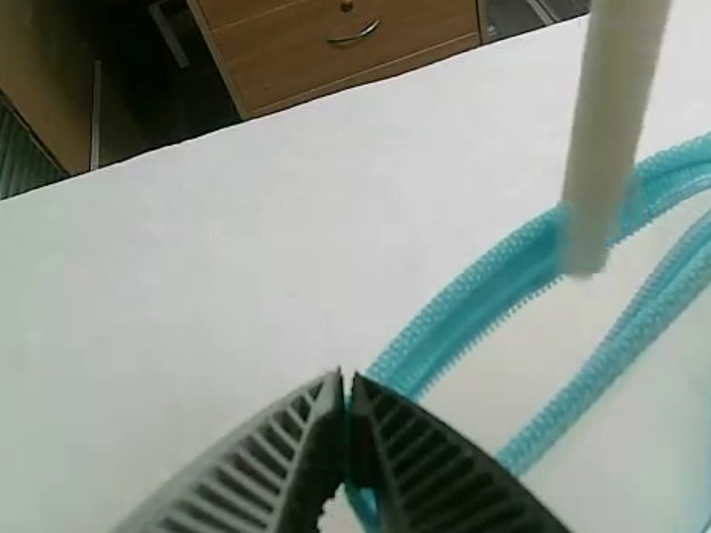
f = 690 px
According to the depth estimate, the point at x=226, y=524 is 9.5 cm from the camera.
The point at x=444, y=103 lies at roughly 59.9 cm from the camera.
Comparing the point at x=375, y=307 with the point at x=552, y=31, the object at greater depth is the point at x=552, y=31.
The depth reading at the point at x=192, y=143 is 65.8 cm.
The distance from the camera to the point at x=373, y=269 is 50.3 cm.
